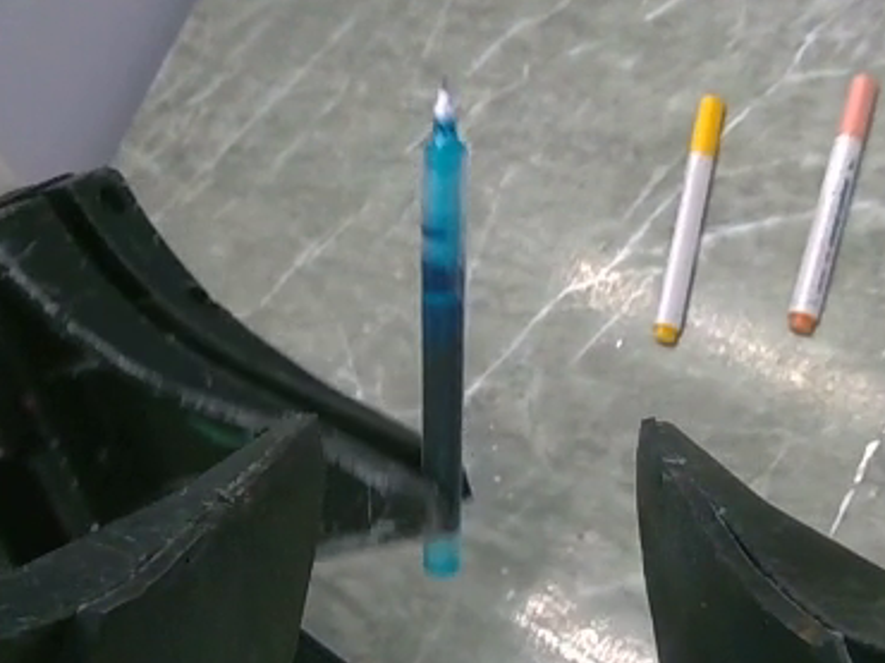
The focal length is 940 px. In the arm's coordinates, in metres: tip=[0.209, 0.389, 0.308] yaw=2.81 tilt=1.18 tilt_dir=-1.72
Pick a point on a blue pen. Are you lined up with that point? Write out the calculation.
Blue pen: at (446, 166)
Spot straight below the gripper: (780, 535)
Gap right in the picture ≈ -0.020 m
Gap up in the picture ≈ 0.062 m
Picture right, in the arm's axes = (cos(yaw), sin(yaw)) = (cos(2.81), sin(2.81)) = (-0.946, 0.326)
Picture up, in the arm's axes = (-sin(yaw), cos(yaw)) = (-0.326, -0.946)
Move = gap right × picture right + gap up × picture up = -0.020 × (-0.946, 0.326) + 0.062 × (-0.326, -0.946) = (-0.001, -0.065) m
Goal = tip + move = (0.209, 0.389) + (-0.001, -0.065) = (0.208, 0.324) m
Length of the move = √((-0.001)² + (-0.065)²) = 0.065 m
Lined up (within 0.02 m)? 0.065 ≥ 0.02, so no
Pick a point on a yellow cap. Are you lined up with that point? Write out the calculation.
Yellow cap: at (711, 111)
Spot straight below the gripper: (780, 535)
Gap right in the picture ≈ -0.017 m
Gap up in the picture ≈ 0.202 m
Picture right, in the arm's axes = (cos(yaw), sin(yaw)) = (cos(2.81), sin(2.81)) = (-0.946, 0.326)
Picture up, in the arm's axes = (-sin(yaw), cos(yaw)) = (-0.326, -0.946)
Move = gap right × picture right + gap up × picture up = -0.017 × (-0.946, 0.326) + 0.202 × (-0.326, -0.946) = (-0.050, -0.197) m
Goal = tip + move = (0.209, 0.389) + (-0.050, -0.197) = (0.159, 0.192) m
Length of the move = √((-0.050)² + (-0.197)²) = 0.203 m
Lined up (within 0.02 m)? 0.203 ≥ 0.02, so no
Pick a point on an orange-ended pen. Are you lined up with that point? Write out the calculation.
Orange-ended pen: at (838, 187)
Spot straight below the gripper: (780, 535)
Gap right in the picture ≈ 0.037 m
Gap up in the picture ≈ 0.152 m
Picture right, in the arm's axes = (cos(yaw), sin(yaw)) = (cos(2.81), sin(2.81)) = (-0.946, 0.326)
Picture up, in the arm's axes = (-sin(yaw), cos(yaw)) = (-0.326, -0.946)
Move = gap right × picture right + gap up × picture up = 0.037 × (-0.946, 0.326) + 0.152 × (-0.326, -0.946) = (-0.085, -0.132) m
Goal = tip + move = (0.209, 0.389) + (-0.085, -0.132) = (0.124, 0.257) m
Length of the move = √((-0.085)² + (-0.132)²) = 0.157 m
Lined up (within 0.02 m)? 0.157 ≥ 0.02, so no
